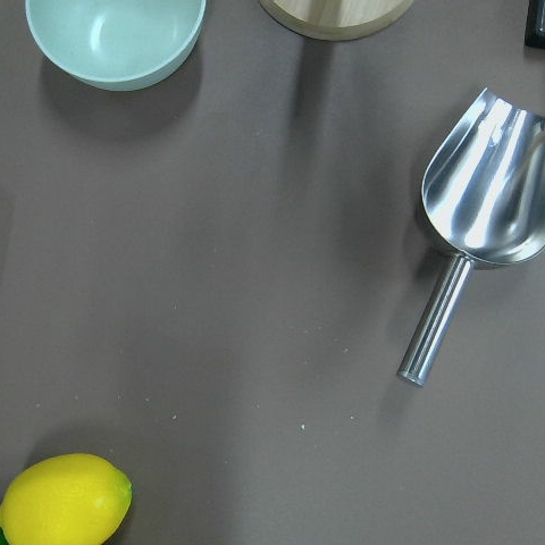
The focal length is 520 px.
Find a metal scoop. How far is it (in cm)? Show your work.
Position in the image: (494, 176)
Endpoints: (431, 234), (543, 249)
Size in the image = sqrt((543 - 431)^2 + (249 - 234)^2) = 113 px
True size: about 7.6 cm
Distance from the camera = focal length * true size / size in the image = 520 * 7.6 / 113 = 35.0 cm
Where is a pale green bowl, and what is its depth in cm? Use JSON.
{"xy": [115, 44], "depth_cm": 43.3}
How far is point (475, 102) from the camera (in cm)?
39.3
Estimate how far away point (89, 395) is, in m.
0.405
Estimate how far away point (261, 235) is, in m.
0.414
